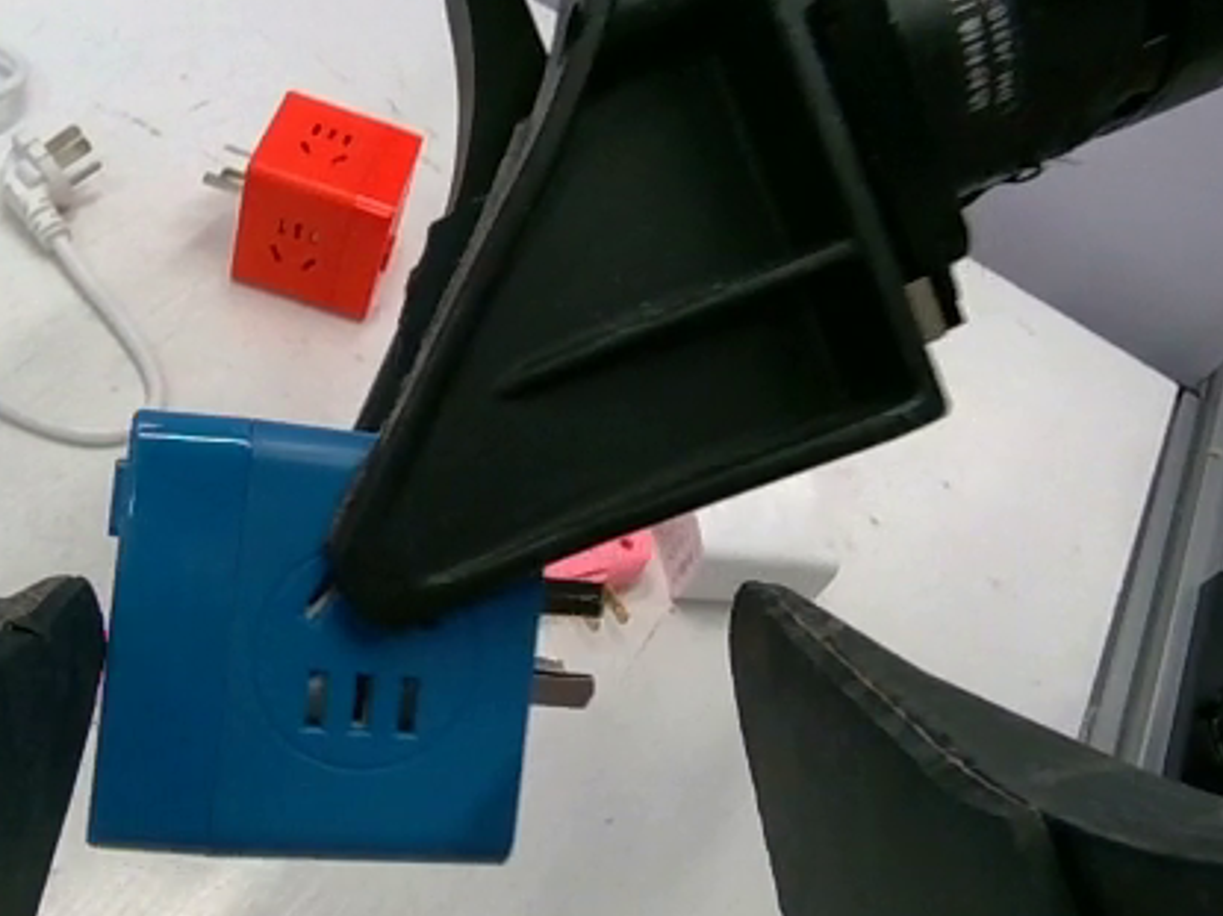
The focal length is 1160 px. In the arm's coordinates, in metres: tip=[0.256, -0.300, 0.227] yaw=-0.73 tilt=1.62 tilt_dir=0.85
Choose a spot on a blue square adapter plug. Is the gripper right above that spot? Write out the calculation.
Blue square adapter plug: pixel (287, 728)
Spot straight below the gripper: (406, 616)
Gap right in the image ≈ -0.013 m
Gap up in the image ≈ -0.010 m
Image right, in the arm's axes = (cos(yaw), sin(yaw)) = (cos(-0.73), sin(-0.73)) = (0.745, -0.667)
Image up, in the arm's axes = (-sin(yaw), cos(yaw)) = (0.667, 0.745)
Move = gap right * image right + gap up * image up = -0.013 * (0.745, -0.667) + (-0.010) * (0.667, 0.745) = (-0.016, 0.001) m
Goal = tip + move = (0.256, -0.300) + (-0.016, 0.001) = (0.240, -0.299) m
Distance to move = sqrt((-0.016)^2 + 0.001^2) = 0.016 m
Lined up (within 0.02 m)? 0.016 < 0.02, so yes
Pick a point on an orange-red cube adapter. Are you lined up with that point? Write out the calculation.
Orange-red cube adapter: pixel (328, 178)
Spot straight below the gripper: (406, 616)
Gap right in the image ≈ -0.008 m
Gap up in the image ≈ 0.292 m
Image right, in the arm's axes = (cos(yaw), sin(yaw)) = (cos(-0.73), sin(-0.73)) = (0.745, -0.667)
Image up, in the arm's axes = (-sin(yaw), cos(yaw)) = (0.667, 0.745)
Move = gap right * image right + gap up * image up = -0.008 * (0.745, -0.667) + 0.292 * (0.667, 0.745) = (0.189, 0.223) m
Goal = tip + move = (0.256, -0.300) + (0.189, 0.223) = (0.445, -0.077) m
Distance to move = sqrt(0.189^2 + 0.223^2) = 0.292 m
Lined up (within 0.02 m)? 0.292 >= 0.02, so no
